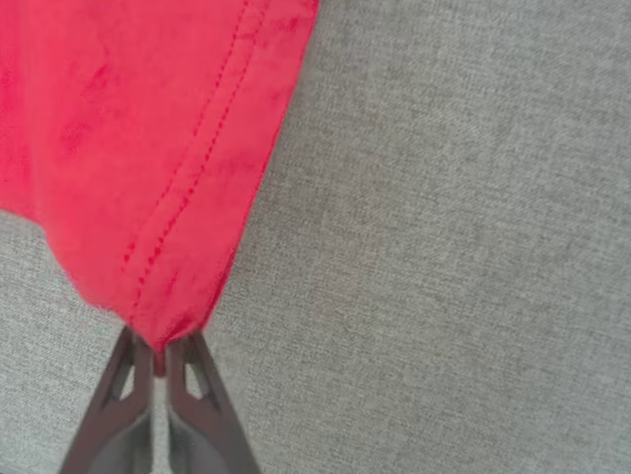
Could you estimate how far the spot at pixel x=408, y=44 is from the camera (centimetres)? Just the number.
15.5

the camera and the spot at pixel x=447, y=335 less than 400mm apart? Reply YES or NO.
YES

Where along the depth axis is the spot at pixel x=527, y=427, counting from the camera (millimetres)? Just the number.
158

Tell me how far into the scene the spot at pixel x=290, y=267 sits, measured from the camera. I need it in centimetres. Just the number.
15.5

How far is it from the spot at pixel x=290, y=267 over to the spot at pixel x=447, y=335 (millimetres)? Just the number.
47

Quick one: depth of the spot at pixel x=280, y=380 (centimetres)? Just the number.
15.5

